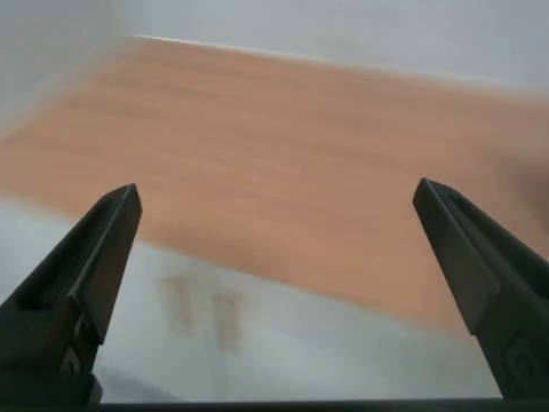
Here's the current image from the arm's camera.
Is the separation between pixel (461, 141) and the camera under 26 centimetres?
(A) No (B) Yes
(A)

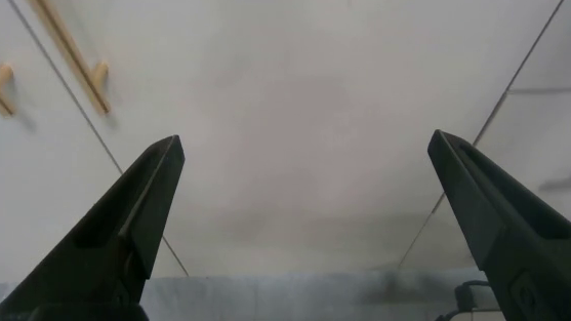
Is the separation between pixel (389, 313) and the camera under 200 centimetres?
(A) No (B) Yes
(B)

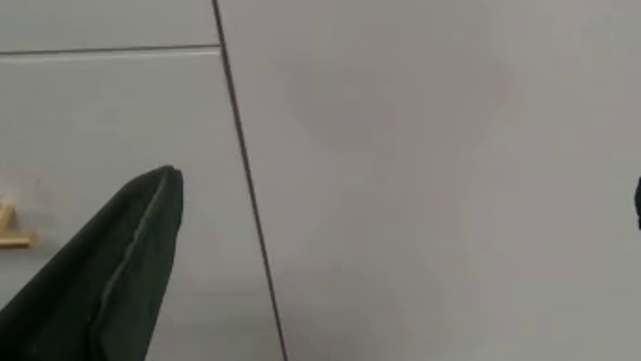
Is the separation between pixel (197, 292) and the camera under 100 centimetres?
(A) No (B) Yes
(B)

